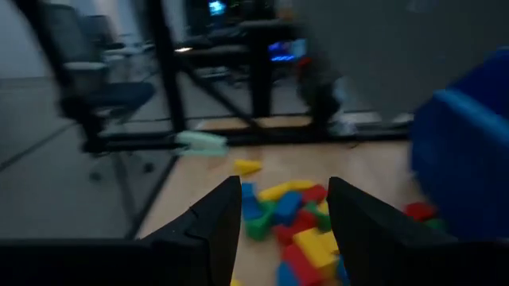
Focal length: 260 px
* **horizontal and vertical gripper correction for the yellow block located at 306,238 (cm; positive means right and up):** (5.8, -19.1)
* **gripper lateral delta to the green block located at 258,226 (cm; count right as positive):** -0.8
* **the blue block located at 289,203 lateral position vs fingertips (cm; positive means right):** 4.1
* **wrist cam up-down from the gripper's centerline to the blue block located at 289,203 (cm; positive means up):** -18.2
